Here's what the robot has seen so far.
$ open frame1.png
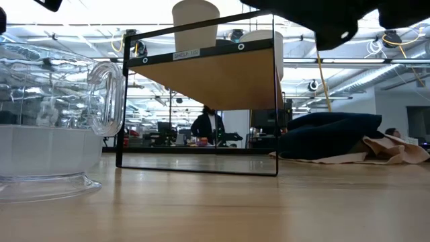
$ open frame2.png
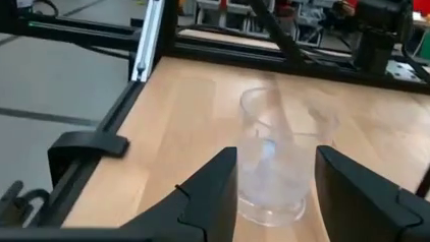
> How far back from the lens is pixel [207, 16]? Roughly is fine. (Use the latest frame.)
209 centimeters.
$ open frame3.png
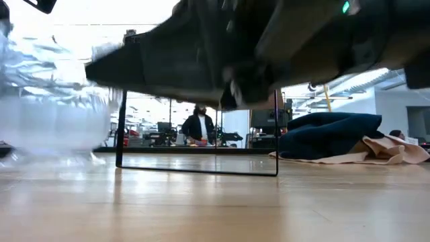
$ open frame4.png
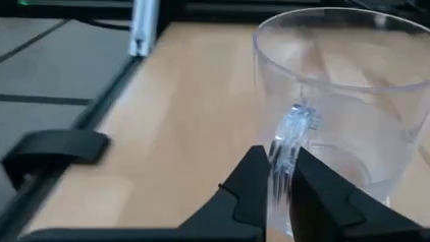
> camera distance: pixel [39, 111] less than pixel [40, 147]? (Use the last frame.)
No.
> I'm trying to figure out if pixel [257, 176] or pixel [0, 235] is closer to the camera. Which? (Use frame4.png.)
Pixel [257, 176].
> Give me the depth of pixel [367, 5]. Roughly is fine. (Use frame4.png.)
41 centimeters.
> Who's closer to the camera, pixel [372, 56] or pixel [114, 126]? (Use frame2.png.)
Pixel [114, 126].
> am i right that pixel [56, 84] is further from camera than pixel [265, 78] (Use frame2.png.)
Yes.
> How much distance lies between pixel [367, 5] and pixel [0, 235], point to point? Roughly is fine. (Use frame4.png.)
44 centimeters.
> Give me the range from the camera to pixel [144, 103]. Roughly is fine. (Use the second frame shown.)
39 centimeters.
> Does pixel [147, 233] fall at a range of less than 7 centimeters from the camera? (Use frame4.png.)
Yes.
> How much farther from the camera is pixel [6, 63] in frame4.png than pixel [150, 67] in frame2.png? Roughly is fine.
185 centimeters.
